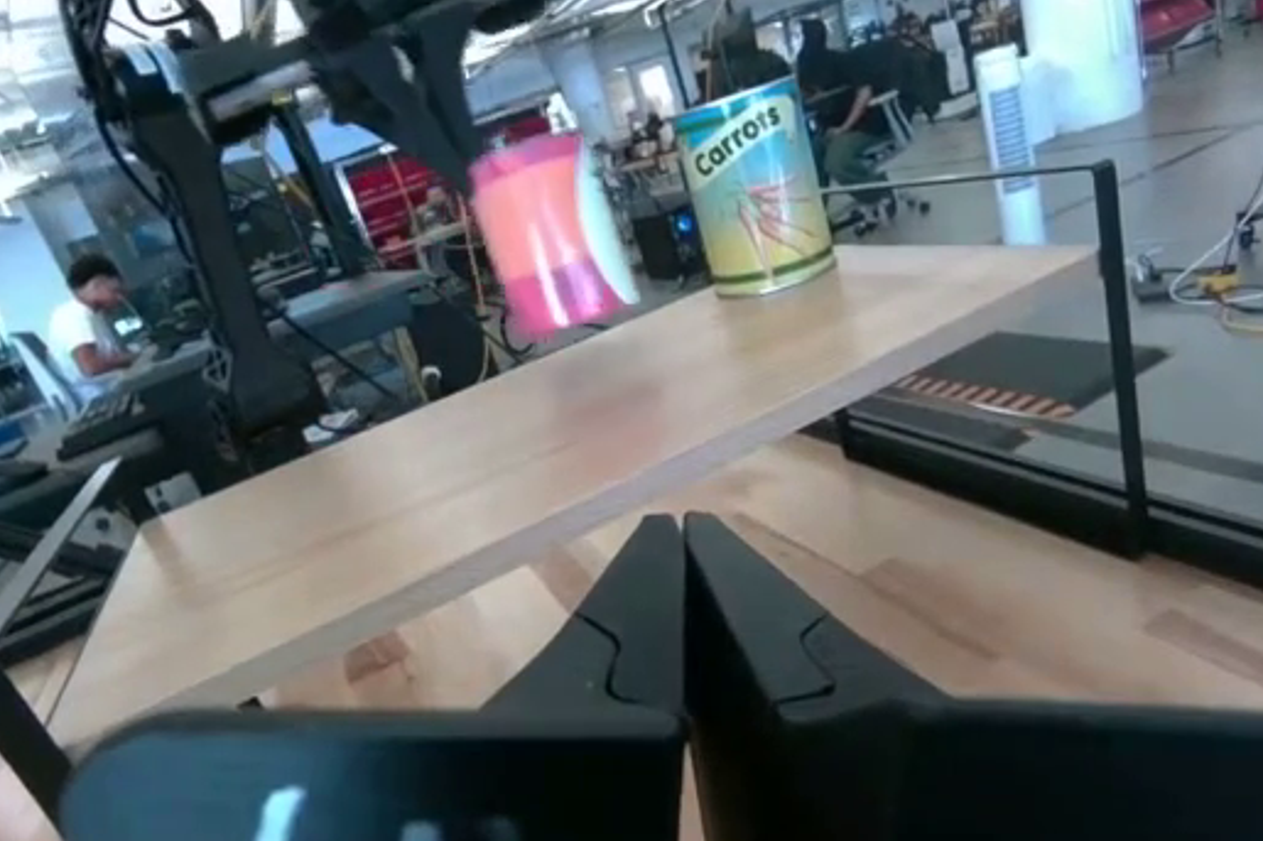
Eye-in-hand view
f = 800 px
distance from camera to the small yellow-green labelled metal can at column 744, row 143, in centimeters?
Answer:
It's about 40.5 centimeters away.
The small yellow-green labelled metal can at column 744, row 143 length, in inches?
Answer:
3.9 inches or so.
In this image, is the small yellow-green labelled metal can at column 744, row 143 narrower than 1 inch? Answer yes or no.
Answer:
No.
